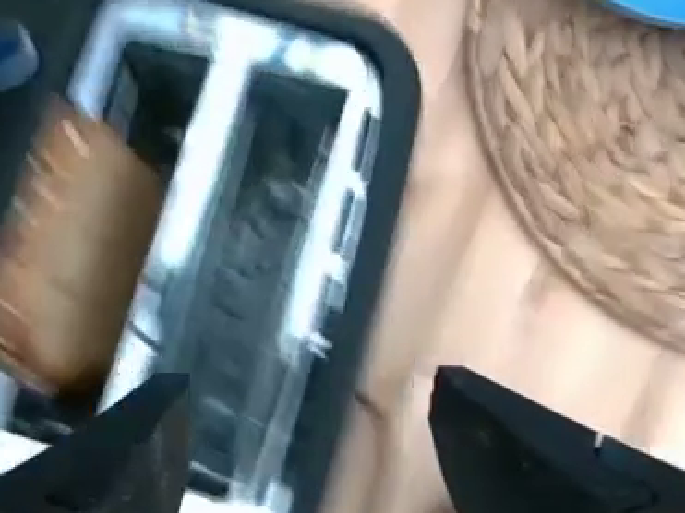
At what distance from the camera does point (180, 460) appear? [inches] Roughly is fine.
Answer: About 3 in.
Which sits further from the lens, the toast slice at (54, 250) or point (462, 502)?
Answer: The toast slice at (54, 250).
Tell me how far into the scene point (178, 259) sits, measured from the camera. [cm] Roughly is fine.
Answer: About 17 cm.
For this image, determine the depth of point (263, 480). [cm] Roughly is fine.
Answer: About 17 cm.
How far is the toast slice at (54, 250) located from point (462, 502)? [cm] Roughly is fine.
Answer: About 12 cm.
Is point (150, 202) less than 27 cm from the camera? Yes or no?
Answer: Yes.
